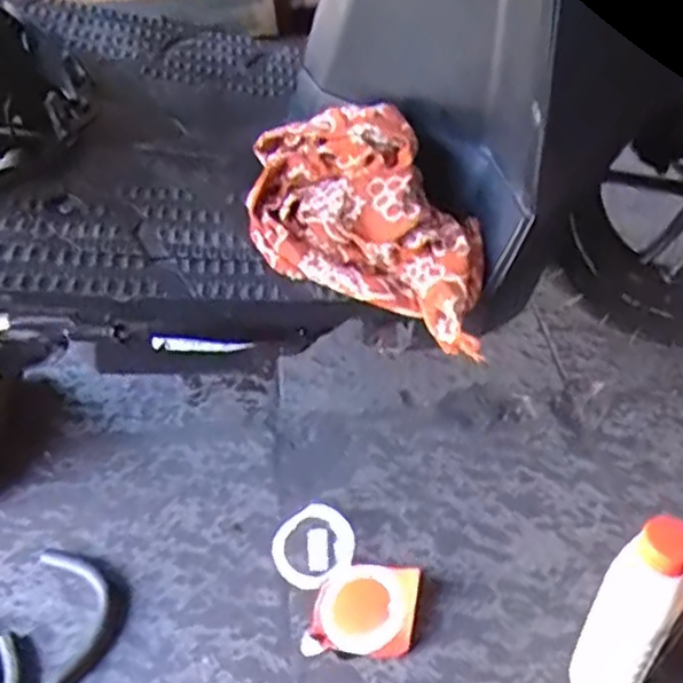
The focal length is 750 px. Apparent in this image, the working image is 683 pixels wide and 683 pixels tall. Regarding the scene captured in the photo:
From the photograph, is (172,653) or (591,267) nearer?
(172,653)

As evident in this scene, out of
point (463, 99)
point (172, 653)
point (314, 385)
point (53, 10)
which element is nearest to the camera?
point (463, 99)

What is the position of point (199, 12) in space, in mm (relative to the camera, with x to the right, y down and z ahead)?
(-240, -559, 1275)

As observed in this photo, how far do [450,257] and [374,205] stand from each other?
0.192ft

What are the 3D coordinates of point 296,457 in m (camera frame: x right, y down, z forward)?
(-0.044, 0.114, 0.740)

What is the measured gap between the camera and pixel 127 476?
74.5cm

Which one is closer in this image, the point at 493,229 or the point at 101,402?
the point at 493,229

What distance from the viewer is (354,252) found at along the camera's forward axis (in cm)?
49.4

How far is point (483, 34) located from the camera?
0.469 m

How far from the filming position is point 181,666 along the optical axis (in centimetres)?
60.1

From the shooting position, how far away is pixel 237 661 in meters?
0.602

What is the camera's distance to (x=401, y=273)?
486 millimetres

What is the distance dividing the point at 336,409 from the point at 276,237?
12.93 inches

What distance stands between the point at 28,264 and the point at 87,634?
342 mm

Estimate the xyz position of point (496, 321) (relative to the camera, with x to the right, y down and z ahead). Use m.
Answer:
(0.114, -0.015, 0.553)

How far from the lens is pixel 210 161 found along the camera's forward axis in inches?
21.78

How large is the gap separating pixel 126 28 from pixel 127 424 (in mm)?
385

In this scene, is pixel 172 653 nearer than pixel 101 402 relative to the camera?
Yes

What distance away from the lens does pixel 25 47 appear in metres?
0.667

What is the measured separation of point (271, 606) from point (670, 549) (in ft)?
1.094

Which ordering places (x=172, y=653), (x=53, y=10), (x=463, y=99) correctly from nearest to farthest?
(x=463, y=99)
(x=172, y=653)
(x=53, y=10)

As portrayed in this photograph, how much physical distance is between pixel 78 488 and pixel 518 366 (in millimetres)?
462

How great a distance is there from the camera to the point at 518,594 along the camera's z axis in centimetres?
62.5
